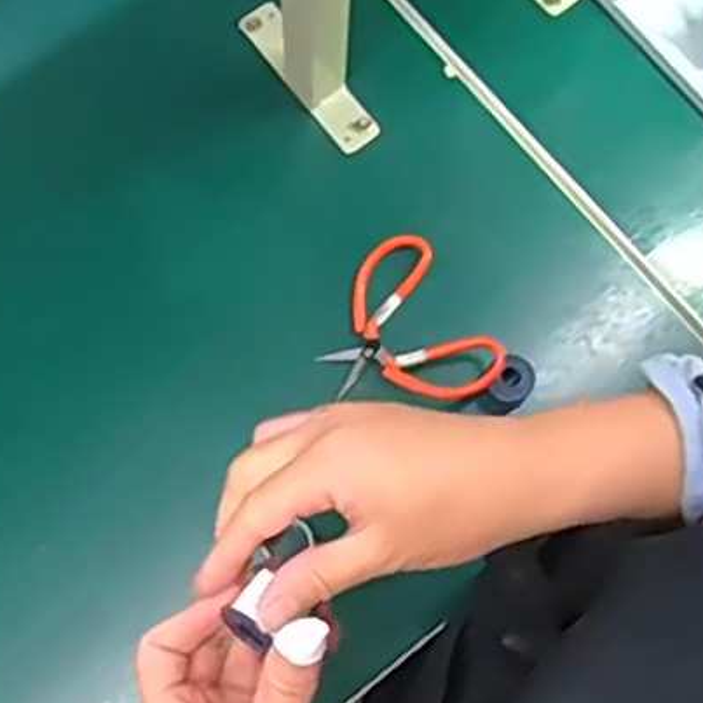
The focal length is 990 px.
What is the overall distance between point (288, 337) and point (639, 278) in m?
0.239

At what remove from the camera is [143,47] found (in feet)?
2.235

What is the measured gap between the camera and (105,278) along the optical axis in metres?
0.699

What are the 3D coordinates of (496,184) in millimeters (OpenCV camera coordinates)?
(98, -113, 671)

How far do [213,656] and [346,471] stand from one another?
107 millimetres

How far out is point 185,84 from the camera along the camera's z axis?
0.682 metres

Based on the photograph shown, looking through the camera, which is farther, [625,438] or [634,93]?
[634,93]

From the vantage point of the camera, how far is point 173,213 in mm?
695

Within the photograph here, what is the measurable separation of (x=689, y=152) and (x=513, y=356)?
0.202 metres

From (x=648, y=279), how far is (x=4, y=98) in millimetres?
457

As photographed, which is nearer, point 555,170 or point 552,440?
point 552,440

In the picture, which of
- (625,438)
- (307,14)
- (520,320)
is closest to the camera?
(625,438)

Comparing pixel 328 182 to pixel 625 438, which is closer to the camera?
pixel 625 438

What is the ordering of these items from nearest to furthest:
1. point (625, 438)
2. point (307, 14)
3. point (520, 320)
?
point (625, 438), point (307, 14), point (520, 320)

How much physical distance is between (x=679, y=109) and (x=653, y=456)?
1.321 feet

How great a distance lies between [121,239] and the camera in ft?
2.290

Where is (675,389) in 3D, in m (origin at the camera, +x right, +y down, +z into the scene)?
(0.119, 0.014, 0.370)

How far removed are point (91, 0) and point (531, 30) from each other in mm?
312

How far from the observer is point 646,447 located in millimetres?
366

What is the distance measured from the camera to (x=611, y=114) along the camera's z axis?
687mm

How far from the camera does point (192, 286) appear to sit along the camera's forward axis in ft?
2.299

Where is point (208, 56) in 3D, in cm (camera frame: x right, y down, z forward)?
(-10.0, -20.6, 68.2)

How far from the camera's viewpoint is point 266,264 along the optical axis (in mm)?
695
